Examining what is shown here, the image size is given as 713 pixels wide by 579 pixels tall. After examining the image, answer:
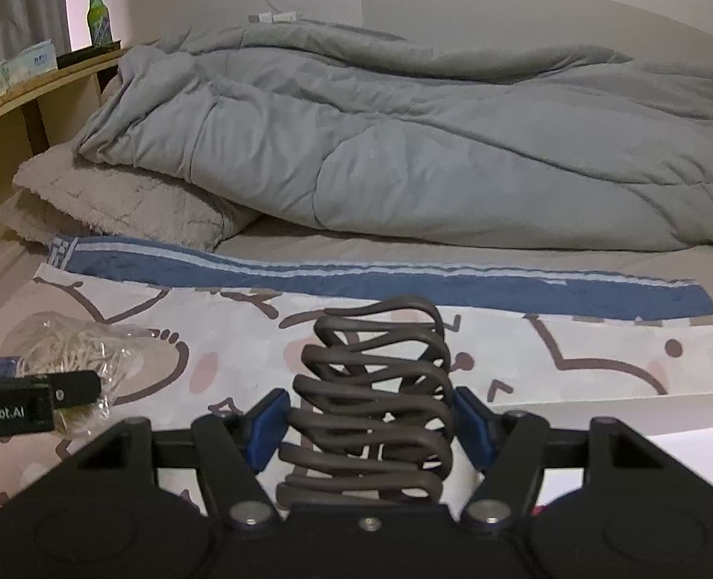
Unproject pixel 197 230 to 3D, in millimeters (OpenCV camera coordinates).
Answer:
(-232, -87, 559)

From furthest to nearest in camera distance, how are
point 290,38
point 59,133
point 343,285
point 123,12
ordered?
point 123,12 → point 59,133 → point 290,38 → point 343,285

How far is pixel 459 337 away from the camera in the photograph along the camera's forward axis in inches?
14.63

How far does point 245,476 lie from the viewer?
0.066 m

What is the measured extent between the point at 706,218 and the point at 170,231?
0.820m

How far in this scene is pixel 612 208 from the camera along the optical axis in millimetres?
488

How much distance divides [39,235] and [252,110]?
0.440m

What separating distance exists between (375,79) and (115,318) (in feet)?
1.888

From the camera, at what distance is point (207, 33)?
68.8cm

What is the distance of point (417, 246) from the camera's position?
1.819 feet

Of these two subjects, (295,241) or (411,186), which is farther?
(295,241)

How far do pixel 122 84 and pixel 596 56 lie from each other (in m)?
0.929

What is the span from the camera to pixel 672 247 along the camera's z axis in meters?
0.493

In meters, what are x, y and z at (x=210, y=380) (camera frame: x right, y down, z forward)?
(-0.142, 0.088, 0.370)

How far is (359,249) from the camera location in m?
0.558

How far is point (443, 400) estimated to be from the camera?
126mm

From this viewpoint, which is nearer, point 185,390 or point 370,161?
point 185,390

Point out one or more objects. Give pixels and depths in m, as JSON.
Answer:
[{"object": "white box", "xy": [692, 439], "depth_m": 0.253}]
